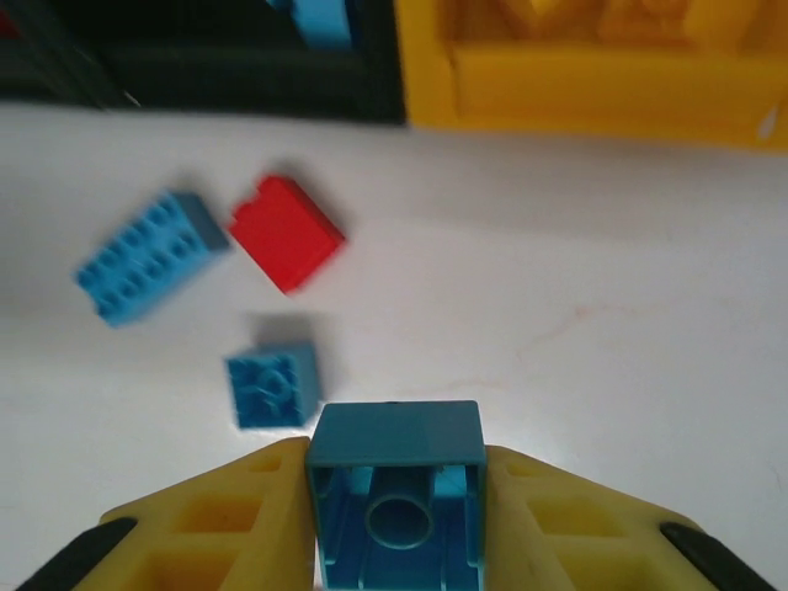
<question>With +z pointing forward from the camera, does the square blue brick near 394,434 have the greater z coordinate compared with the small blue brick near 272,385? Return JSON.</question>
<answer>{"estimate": "no"}</answer>
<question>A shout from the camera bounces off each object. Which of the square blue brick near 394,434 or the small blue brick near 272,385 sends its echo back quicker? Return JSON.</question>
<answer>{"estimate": "the square blue brick"}</answer>
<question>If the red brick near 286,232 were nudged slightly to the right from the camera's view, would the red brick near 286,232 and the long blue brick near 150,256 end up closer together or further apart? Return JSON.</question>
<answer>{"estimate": "further apart"}</answer>
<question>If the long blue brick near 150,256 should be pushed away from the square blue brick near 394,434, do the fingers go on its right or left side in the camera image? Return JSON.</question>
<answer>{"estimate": "right"}</answer>
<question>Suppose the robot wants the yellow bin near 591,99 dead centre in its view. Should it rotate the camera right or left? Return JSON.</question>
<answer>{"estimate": "right"}</answer>
